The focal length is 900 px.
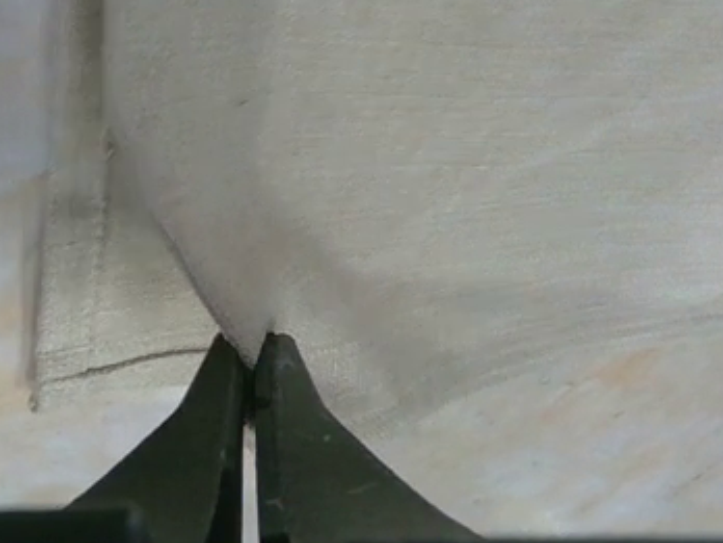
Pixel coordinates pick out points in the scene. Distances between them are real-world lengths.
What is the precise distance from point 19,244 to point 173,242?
0.029 meters

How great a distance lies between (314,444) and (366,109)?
0.081m

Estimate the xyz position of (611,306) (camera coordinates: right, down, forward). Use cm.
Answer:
(6.4, 0.9, 24.4)

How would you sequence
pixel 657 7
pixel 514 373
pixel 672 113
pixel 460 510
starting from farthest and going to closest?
pixel 460 510 > pixel 514 373 > pixel 672 113 > pixel 657 7

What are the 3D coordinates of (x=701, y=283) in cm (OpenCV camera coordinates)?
(9.1, 0.3, 25.4)

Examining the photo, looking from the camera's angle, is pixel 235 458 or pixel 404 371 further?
pixel 404 371

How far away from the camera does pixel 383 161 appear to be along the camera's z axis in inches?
6.83

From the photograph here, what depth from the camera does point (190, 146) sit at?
0.150 metres

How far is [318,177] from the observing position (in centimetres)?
16.9

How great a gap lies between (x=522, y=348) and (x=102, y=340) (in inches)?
4.51

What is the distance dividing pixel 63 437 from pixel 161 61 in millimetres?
91

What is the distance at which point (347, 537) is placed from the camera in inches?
2.87

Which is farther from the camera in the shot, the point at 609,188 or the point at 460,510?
the point at 460,510

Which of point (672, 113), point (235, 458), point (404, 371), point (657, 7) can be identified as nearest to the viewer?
point (235, 458)

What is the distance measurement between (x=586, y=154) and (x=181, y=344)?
9.5cm

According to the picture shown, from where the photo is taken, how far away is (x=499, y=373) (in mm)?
244

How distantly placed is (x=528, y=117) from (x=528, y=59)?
0.57 inches

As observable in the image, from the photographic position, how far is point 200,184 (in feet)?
0.516

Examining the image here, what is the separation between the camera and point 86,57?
130 mm

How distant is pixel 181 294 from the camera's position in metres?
0.175

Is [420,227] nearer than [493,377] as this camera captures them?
Yes

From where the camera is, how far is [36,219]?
146 mm

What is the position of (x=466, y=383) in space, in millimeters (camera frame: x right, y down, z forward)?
(27, 29, 242)
